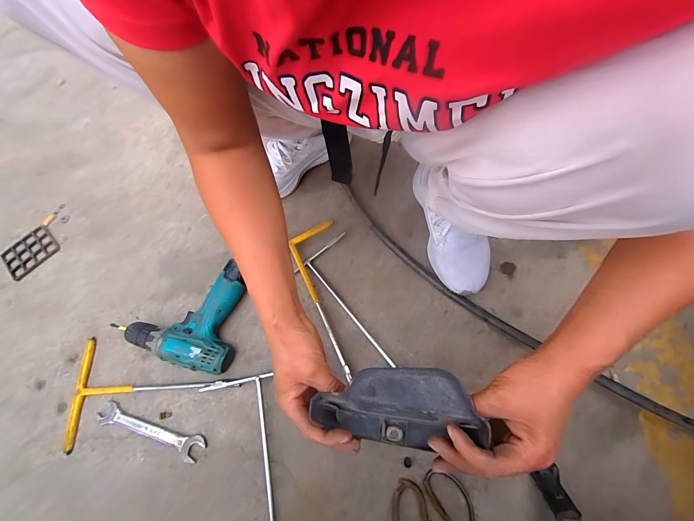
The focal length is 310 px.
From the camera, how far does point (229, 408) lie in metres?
0.50

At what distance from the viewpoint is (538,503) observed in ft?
1.42

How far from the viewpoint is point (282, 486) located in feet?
1.49

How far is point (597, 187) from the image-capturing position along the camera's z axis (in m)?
0.18

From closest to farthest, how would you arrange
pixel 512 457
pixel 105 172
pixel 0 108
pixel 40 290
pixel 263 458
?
pixel 512 457
pixel 263 458
pixel 40 290
pixel 105 172
pixel 0 108

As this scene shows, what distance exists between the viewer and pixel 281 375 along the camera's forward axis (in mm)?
324

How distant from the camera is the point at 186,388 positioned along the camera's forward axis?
512 millimetres

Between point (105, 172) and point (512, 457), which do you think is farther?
point (105, 172)

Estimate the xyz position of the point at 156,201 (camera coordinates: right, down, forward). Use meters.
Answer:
(-0.396, -0.124, 0.639)

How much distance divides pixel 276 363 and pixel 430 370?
0.16m

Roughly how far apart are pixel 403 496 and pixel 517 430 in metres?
0.28

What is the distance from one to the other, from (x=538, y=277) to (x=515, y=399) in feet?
1.15

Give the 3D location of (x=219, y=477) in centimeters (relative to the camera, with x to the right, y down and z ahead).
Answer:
(-19.3, 32.8, 46.5)

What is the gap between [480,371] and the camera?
0.50 metres

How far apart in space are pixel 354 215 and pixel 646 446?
0.57 meters

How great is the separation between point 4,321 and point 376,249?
705mm

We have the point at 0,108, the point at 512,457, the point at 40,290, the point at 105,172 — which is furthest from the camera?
the point at 0,108

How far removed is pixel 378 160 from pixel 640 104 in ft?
1.77

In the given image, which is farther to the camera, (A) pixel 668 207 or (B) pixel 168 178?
(B) pixel 168 178

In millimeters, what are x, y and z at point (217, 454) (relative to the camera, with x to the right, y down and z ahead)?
(-200, 301, 476)

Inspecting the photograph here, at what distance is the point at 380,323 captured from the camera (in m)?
0.53

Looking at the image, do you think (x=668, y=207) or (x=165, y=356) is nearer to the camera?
(x=668, y=207)

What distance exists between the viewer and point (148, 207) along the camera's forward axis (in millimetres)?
641
